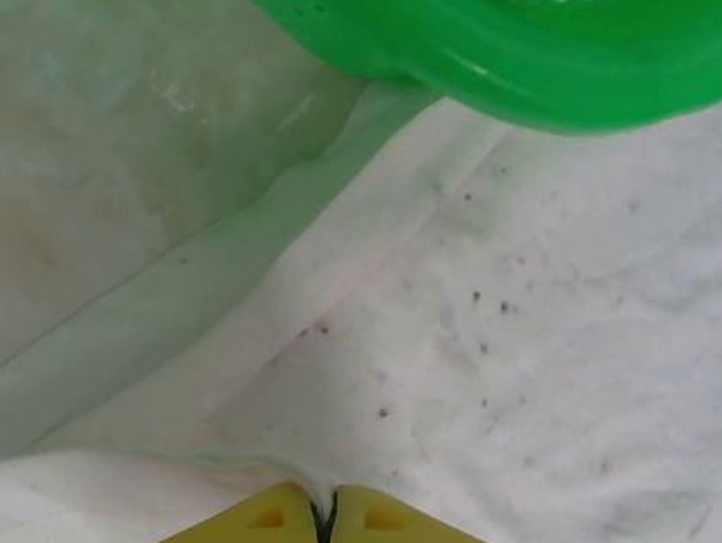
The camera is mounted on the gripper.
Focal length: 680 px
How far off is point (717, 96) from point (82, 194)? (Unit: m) approx 0.140 metres
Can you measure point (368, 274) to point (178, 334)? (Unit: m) Looks like 0.057 metres.
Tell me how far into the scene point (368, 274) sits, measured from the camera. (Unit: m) The depth is 0.194 metres.
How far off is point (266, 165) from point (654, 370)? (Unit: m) The distance is about 0.149 metres.
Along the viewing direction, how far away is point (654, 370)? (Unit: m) 0.234 metres or so.
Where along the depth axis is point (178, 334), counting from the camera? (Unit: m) The camera is 0.167 metres from point (178, 334).
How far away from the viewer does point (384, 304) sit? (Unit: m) The camera is 0.197 metres from point (384, 304).
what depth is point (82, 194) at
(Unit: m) The camera is 0.166 metres from point (82, 194).
